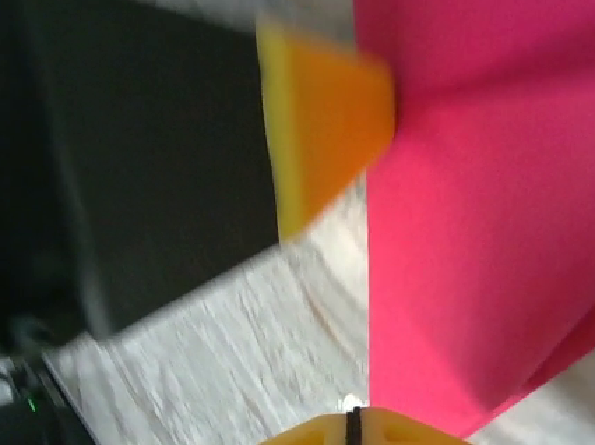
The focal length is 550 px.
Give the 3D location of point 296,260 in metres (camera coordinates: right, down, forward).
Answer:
(0.000, 0.010, 0.152)

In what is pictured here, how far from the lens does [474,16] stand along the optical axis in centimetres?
9.7

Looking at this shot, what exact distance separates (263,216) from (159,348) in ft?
0.55

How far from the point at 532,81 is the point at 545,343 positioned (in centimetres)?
4.7

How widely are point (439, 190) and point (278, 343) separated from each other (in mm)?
80

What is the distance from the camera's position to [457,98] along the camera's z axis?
10.2 cm

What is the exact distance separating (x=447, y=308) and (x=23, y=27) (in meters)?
0.09

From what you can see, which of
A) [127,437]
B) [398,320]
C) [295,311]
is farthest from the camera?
[127,437]

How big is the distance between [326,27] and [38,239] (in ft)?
0.26

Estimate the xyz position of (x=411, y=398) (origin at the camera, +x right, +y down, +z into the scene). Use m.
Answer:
(0.027, 0.041, 0.124)

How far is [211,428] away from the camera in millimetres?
213

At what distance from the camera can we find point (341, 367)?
14.4 cm

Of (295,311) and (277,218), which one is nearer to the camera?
(277,218)

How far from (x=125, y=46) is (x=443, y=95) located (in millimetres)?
59

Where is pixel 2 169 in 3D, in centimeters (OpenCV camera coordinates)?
(-4.3, -0.8, 8.4)

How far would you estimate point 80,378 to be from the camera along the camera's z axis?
0.35 m

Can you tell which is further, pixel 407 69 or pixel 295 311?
pixel 295 311

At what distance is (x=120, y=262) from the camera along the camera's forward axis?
88 millimetres

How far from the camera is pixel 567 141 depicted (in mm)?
87

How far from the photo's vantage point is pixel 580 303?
0.09 m

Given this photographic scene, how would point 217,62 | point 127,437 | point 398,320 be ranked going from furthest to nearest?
point 127,437 → point 398,320 → point 217,62

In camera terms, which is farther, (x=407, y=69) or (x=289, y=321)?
(x=289, y=321)

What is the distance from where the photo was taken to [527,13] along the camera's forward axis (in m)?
0.09
